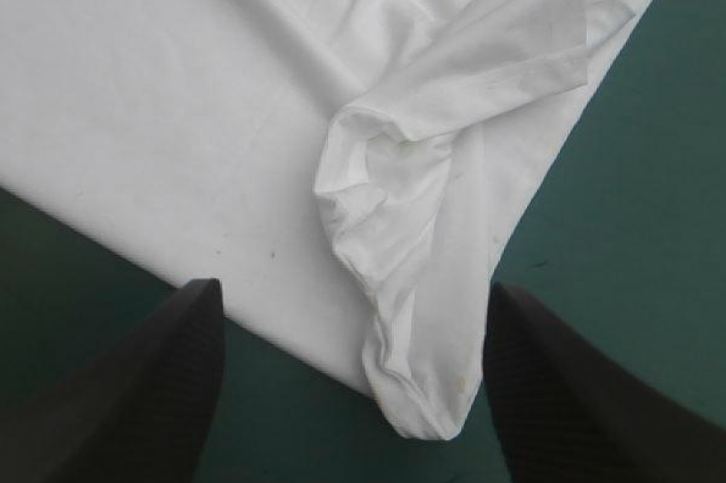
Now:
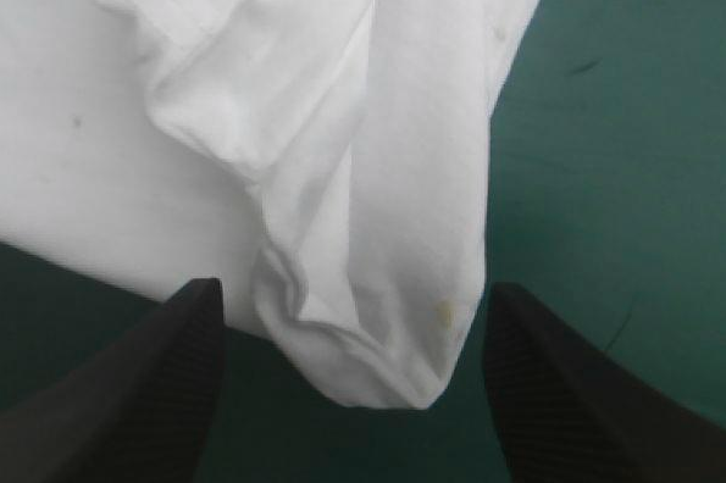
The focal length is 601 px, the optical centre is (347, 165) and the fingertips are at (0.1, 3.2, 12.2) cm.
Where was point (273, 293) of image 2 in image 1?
[373, 350]
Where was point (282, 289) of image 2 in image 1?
[379, 348]
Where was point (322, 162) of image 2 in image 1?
[407, 283]
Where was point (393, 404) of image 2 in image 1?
[429, 435]
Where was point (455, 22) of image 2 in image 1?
[474, 229]
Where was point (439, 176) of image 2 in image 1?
[461, 305]
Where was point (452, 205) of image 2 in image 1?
[468, 322]
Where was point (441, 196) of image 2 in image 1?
[461, 316]
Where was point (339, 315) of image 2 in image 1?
[405, 371]
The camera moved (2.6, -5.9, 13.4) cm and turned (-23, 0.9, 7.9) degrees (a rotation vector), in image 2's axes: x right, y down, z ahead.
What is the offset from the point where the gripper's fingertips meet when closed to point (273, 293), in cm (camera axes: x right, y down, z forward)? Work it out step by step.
In image 1: (373, 350)
Lens distortion: small
With the camera's turn undone = (373, 350) rotated by (23, -0.9, -7.9) degrees = (370, 99)
Shift in y = 99 - 293 = -194 px
Pixels from centre = 99 - 165 = -66 px
Depth = (focal length * move down - pixels from centre * move ahead) / shift = (601 * (-5.9) - (-66) * 13.4) / (-194) = (-3545.9 - (-884.4)) / (-194) = -2661.5 / (-194) = 13.7 cm
Right of the camera = (x - centre x) * depth / focal length = (273 - 347) * 13.7 / 601 = -1.7 cm
Down from the camera = (y - centre y) * depth / focal length = (293 - 165) * 13.7 / 601 = 2.9 cm
From the fingertips = (right, down, depth) - fingertips = (-1.7, 2.9, 13.7) - (0.1, 3.2, 12.2) = (-1.8, -0.3, 1.5) cm
Between the fingers? no
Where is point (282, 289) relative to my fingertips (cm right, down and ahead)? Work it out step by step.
In image 1: (379, 348)
Lens distortion: small
With the camera's turn undone = (379, 348) rotated by (23, -0.9, -7.9) degrees = (376, 97)
Shift in y = 97 - 289 = -192 px
Pixels from centre = 97 - 165 = -68 px
Depth = (focal length * move down - pixels from centre * move ahead) / shift = (601 * (-5.9) - (-68) * 13.4) / (-192) = (-3545.9 - (-911.2)) / (-192) = -2634.7 / (-192) = 13.7 cm
Right of the camera = (x - centre x) * depth / focal length = (282 - 347) * 13.7 / 601 = -1.5 cm
Down from the camera = (y - centre y) * depth / focal length = (289 - 165) * 13.7 / 601 = 2.8 cm
From the fingertips = (right, down, depth) - fingertips = (-1.5, 2.8, 13.7) - (0.1, 3.2, 12.2) = (-1.6, -0.4, 1.5) cm
Between the fingers? no
